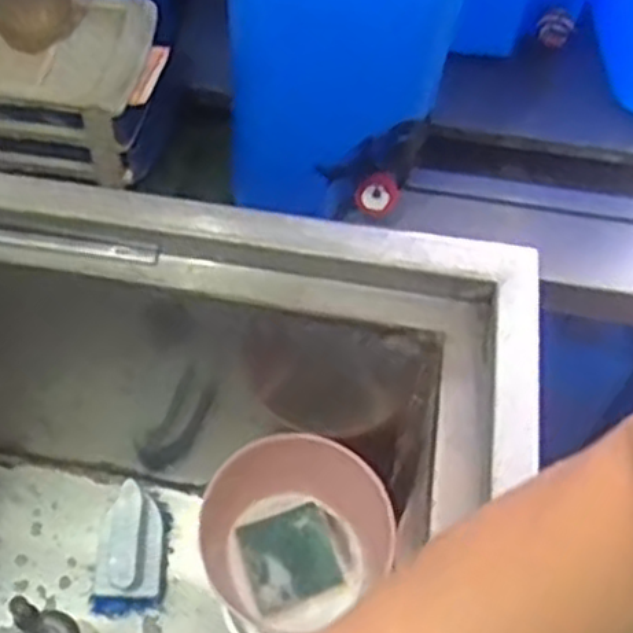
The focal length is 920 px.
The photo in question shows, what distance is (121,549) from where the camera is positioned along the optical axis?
2.779 feet

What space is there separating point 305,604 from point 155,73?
0.468 metres

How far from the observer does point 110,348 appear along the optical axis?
3.606 ft

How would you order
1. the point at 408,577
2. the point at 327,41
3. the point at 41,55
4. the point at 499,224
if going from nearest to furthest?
the point at 408,577, the point at 327,41, the point at 41,55, the point at 499,224

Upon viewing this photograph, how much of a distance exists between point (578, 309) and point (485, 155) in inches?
8.35

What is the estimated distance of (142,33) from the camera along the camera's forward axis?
80.5 centimetres

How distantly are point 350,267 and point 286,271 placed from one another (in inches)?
1.65

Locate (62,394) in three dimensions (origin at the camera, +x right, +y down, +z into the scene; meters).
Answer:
(-0.273, 0.083, 0.989)

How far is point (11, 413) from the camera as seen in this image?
0.961 metres

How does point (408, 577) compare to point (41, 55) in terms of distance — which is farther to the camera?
point (41, 55)

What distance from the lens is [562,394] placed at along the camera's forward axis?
3.982 feet

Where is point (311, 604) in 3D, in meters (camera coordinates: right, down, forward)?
(-0.006, 0.237, 0.804)

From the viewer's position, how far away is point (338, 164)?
767mm

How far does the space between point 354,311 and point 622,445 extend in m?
0.235

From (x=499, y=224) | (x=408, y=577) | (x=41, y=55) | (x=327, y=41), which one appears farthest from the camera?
(x=499, y=224)

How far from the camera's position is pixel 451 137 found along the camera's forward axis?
1.015 m

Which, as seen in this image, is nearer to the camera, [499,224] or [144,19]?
[144,19]

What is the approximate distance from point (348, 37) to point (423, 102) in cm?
10.3

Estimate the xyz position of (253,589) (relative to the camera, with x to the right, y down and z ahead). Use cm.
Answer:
(-5.5, 22.7, 80.6)

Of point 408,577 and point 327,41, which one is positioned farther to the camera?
point 327,41

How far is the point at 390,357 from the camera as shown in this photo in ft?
2.040

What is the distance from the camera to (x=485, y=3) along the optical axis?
969 millimetres

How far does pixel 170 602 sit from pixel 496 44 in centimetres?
66.5
